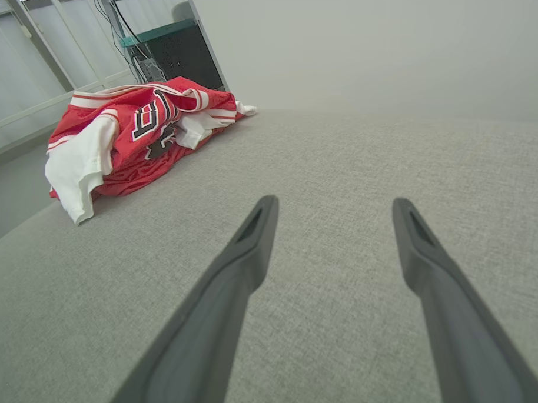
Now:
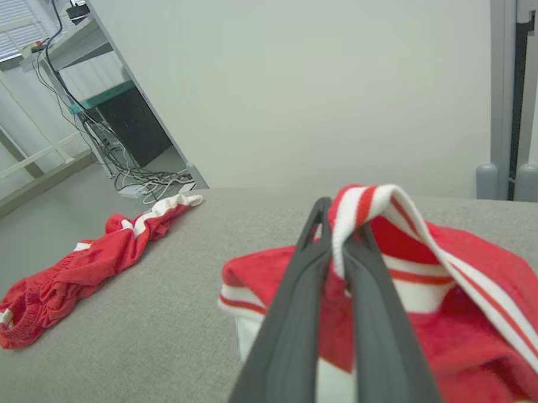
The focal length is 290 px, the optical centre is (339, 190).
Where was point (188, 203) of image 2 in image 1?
[244, 112]
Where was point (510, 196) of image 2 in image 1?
out of view
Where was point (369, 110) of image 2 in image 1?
[436, 48]
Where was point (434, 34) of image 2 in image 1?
out of view
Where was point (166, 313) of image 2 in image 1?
[226, 184]
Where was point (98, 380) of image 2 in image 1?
[153, 231]
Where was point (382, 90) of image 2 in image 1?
[455, 24]
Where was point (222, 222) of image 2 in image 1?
[279, 126]
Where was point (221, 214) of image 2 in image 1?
[277, 121]
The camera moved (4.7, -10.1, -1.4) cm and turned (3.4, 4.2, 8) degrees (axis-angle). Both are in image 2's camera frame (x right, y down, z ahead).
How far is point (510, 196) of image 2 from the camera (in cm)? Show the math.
Same point in image 1: out of view, so can't triangulate
Estimated depth ≈ 58.2 cm
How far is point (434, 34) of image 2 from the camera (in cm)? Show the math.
Same point in image 1: out of view, so can't triangulate
Estimated depth ≈ 47.3 cm
